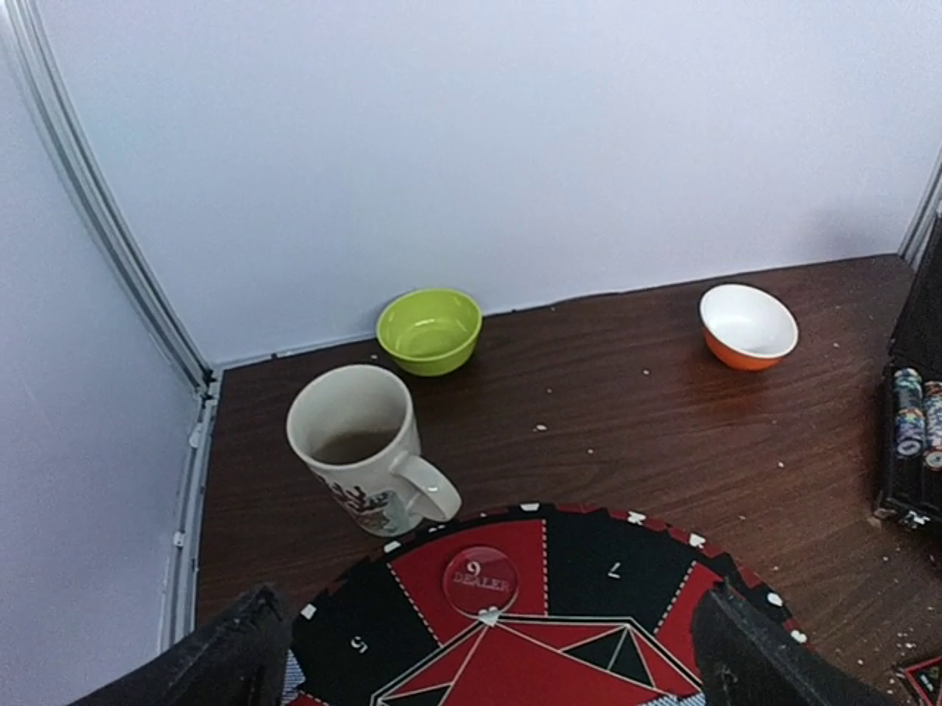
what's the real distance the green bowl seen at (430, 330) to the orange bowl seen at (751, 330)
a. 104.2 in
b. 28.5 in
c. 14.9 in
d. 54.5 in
c
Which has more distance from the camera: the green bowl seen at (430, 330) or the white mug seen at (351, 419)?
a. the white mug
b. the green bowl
b
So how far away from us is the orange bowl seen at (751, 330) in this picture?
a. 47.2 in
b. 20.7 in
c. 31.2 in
b
